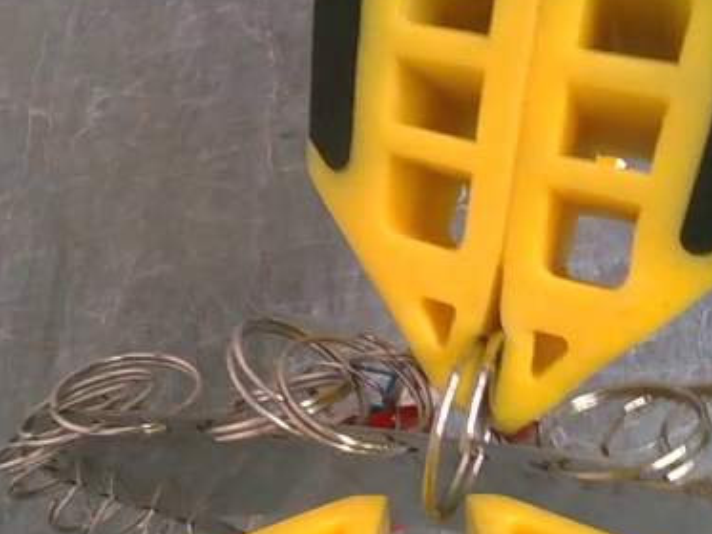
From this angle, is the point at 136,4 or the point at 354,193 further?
the point at 136,4

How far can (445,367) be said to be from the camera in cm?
9.5

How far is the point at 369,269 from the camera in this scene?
0.312 feet

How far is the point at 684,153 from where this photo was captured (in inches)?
2.89

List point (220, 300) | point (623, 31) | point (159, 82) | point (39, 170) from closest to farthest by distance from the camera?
point (623, 31), point (220, 300), point (39, 170), point (159, 82)

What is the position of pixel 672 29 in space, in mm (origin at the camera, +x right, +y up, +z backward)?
(34, 26, -78)

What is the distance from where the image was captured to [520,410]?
0.301 ft

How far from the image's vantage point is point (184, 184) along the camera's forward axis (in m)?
0.354

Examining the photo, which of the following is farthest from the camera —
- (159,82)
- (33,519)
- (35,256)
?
(159,82)

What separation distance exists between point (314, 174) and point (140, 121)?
0.307 meters

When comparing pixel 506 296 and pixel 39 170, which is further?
pixel 39 170

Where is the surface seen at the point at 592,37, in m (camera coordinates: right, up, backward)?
(0.026, 0.025, -0.079)

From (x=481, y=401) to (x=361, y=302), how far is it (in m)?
0.217

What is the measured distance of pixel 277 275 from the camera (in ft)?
1.058

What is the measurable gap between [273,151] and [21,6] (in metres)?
0.191

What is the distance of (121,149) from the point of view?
36.9 centimetres

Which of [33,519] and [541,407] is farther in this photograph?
[33,519]

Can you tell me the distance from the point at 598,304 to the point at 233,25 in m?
0.366

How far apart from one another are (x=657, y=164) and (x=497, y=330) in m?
0.029

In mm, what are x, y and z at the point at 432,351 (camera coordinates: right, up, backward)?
(10, -11, -94)

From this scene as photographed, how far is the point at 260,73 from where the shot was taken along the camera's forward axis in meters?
0.388

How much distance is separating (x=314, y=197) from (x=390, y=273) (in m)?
0.252

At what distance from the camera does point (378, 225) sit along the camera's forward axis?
92 mm
